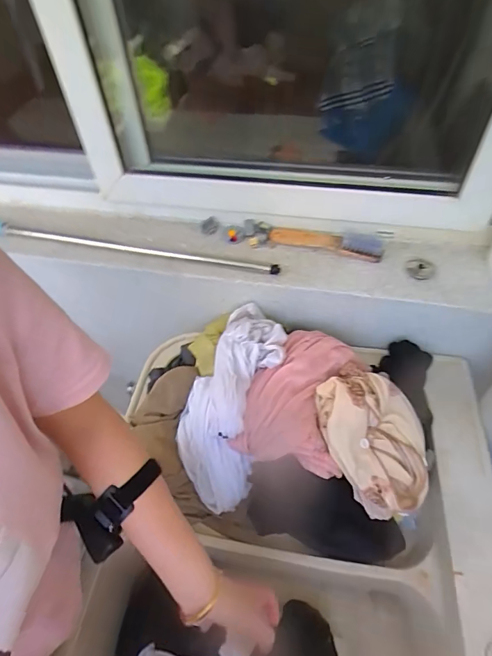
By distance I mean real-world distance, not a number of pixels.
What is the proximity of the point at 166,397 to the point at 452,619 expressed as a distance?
0.535m

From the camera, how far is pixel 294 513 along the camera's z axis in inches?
24.56

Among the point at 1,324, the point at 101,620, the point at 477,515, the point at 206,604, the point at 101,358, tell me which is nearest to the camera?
the point at 1,324

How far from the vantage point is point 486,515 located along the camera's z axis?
56.2 cm

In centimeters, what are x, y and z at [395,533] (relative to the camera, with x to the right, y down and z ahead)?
(22.5, 30.8, 59.2)

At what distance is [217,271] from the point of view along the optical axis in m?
0.706

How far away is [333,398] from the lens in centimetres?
59.2

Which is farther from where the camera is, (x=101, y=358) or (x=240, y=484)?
(x=240, y=484)

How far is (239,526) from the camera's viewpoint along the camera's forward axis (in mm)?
623

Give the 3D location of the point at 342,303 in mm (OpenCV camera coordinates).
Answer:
(168, -43, 690)

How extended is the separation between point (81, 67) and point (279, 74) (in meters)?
1.565

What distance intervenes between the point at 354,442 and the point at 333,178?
1.446ft

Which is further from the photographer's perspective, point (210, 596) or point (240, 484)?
point (240, 484)

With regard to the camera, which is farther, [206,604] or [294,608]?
[294,608]

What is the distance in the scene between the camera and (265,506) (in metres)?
0.630

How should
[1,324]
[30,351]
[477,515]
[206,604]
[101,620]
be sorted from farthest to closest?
1. [101,620]
2. [477,515]
3. [206,604]
4. [30,351]
5. [1,324]

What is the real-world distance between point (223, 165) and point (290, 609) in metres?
0.737

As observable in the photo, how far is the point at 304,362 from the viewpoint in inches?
24.23

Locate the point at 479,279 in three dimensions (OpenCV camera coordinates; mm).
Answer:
(394, -81, 664)

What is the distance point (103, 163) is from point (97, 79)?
0.445ft

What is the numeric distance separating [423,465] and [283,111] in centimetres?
190.5

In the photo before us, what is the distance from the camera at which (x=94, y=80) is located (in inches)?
23.63

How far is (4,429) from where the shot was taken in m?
0.273
